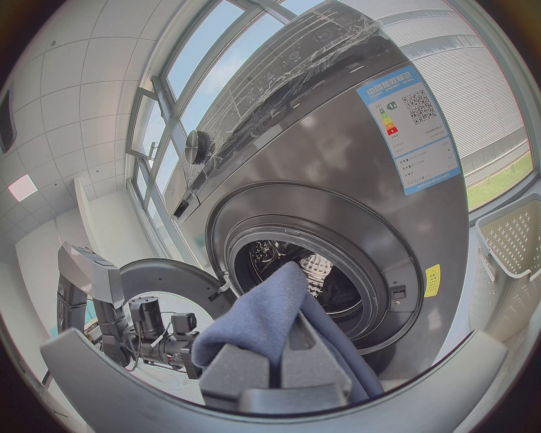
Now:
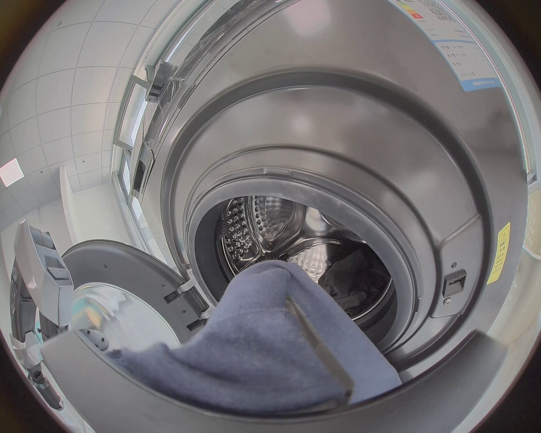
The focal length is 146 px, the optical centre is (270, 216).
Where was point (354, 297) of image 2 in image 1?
[350, 294]
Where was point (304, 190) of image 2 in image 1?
[306, 242]
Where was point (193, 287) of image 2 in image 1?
[229, 288]
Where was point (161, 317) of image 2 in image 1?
[205, 313]
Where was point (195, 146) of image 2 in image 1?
[236, 205]
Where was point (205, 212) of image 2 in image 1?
[245, 244]
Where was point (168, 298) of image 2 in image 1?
[211, 298]
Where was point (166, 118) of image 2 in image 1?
[209, 181]
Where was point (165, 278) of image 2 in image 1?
[209, 283]
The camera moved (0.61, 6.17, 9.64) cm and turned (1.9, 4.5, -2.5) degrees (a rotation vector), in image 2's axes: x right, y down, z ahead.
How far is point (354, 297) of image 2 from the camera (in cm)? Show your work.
In image 1: (350, 294)
Lens distortion: too large to triangulate
Estimated depth ~ 25.1 cm
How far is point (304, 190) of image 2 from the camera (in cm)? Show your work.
In image 1: (306, 242)
Lens distortion: small
With the camera's turn undone = (306, 242) rotated by (-1.9, -4.5, 2.5) degrees = (293, 248)
Shift in y = 248 - 190 = 58 px
Pixels from centre = 248 - 216 = 32 px
Depth = (focal length * move down - pixels from centre * move ahead) / shift = (146 * 6.17 - 32 * 9.64) / 58 = (900.82 - 308.48) / 58 = 592.34 / 58 = 10.2 cm
